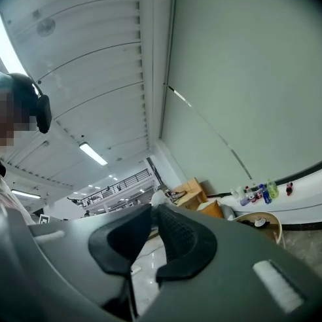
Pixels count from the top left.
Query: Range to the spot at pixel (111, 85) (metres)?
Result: approximately 1.350 metres
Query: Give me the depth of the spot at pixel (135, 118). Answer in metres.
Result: approximately 2.366 metres
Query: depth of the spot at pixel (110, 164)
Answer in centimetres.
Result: approximately 355.9 centimetres
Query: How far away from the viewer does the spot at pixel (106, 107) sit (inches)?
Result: approximately 65.9 inches
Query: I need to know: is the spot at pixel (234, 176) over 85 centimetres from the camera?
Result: yes
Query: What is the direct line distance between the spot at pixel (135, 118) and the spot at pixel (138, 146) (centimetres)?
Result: approximately 137.2 centimetres
